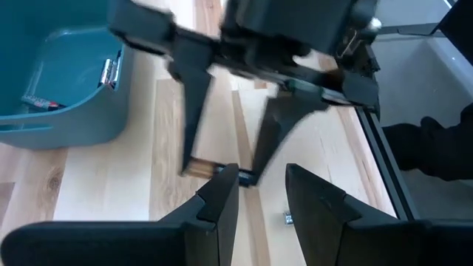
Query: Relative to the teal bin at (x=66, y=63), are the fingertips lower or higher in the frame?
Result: lower
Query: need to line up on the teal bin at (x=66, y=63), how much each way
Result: 22.9 centimeters left / 3.9 centimeters up
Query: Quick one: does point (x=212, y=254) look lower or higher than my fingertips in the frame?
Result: lower
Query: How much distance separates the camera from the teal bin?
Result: 30.0 centimeters
